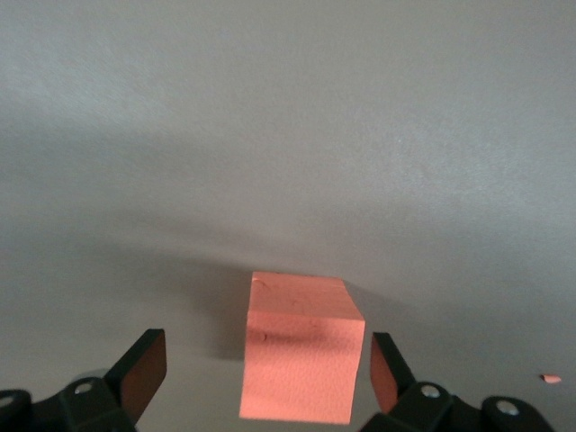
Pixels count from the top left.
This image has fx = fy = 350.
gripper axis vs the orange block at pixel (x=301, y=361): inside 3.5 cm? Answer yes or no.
yes

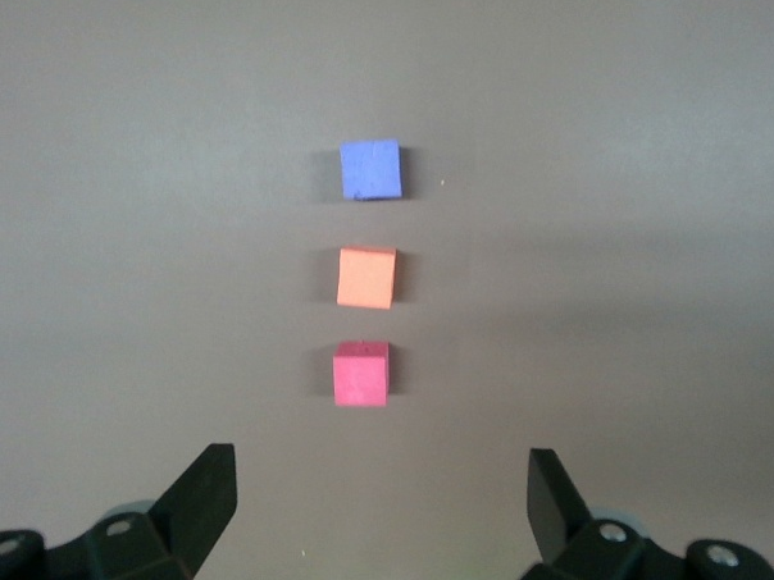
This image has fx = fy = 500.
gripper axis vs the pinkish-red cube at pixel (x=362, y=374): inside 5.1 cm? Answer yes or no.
no

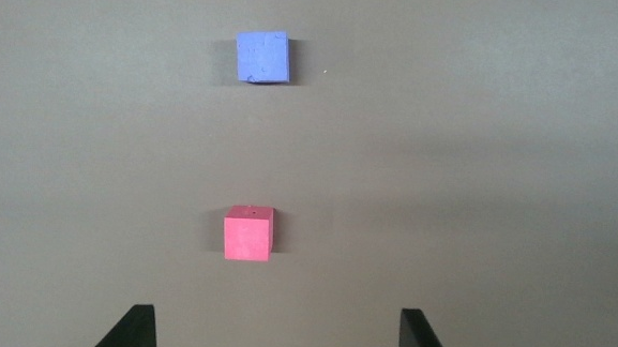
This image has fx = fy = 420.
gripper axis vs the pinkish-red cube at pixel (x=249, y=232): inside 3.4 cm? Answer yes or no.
no

